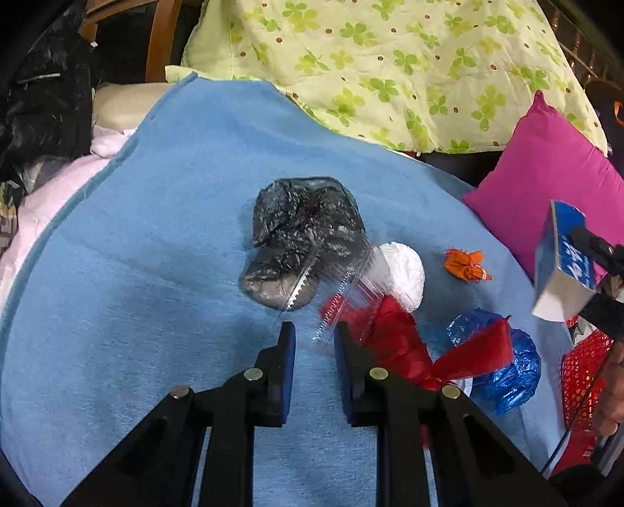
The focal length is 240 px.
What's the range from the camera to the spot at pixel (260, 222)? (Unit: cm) Around 18.8 cm.
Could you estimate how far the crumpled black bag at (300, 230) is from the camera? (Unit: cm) Around 18.1 cm.
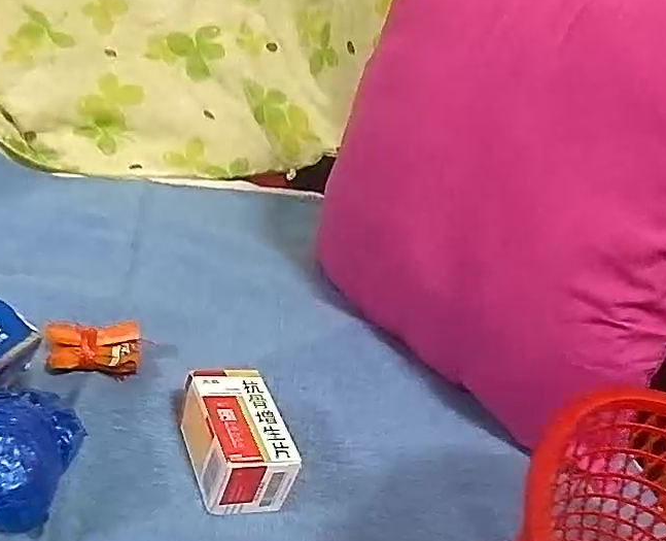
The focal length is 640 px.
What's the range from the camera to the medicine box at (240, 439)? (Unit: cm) Around 36.9 cm.
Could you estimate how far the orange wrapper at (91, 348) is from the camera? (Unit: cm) Around 44.2 cm.
